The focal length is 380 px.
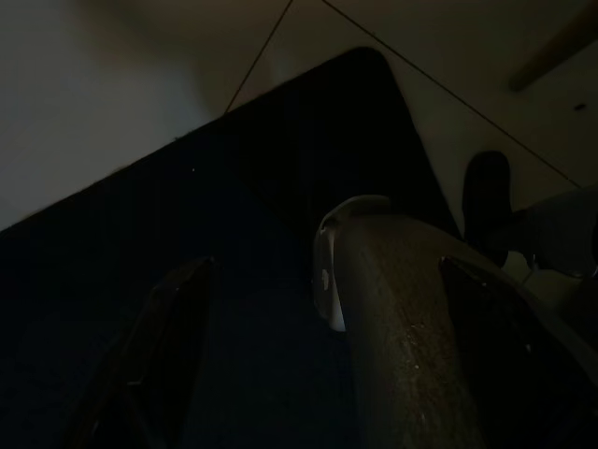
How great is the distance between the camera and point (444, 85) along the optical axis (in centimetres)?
56.5

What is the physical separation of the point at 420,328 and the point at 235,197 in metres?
0.494

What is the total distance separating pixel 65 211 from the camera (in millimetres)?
577

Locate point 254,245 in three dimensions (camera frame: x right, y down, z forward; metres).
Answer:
(-0.074, 0.034, 0.593)

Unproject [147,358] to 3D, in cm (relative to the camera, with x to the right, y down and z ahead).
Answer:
(-2.8, 2.5, 6.9)

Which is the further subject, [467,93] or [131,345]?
[467,93]

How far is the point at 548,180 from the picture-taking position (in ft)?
1.986

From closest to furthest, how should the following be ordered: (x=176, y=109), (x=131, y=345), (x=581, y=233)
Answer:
(x=131, y=345) < (x=581, y=233) < (x=176, y=109)

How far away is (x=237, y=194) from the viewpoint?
584 mm

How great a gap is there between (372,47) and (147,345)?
57.8cm

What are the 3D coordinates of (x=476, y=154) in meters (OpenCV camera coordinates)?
(0.269, -0.106, 0.587)

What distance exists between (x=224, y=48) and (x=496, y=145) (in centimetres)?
43.2

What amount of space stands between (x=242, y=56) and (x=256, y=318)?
39.5 centimetres

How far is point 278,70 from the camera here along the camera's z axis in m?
0.549

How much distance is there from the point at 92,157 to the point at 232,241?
234mm

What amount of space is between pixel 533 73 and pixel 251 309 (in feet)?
1.815

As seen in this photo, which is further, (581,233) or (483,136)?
(483,136)

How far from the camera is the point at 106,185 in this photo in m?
0.572

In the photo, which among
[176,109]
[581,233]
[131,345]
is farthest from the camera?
[176,109]

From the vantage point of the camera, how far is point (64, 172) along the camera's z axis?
1.813 feet

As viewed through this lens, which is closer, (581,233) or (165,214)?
(581,233)

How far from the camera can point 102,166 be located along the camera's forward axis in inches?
21.85

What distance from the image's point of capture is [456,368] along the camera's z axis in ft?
0.322
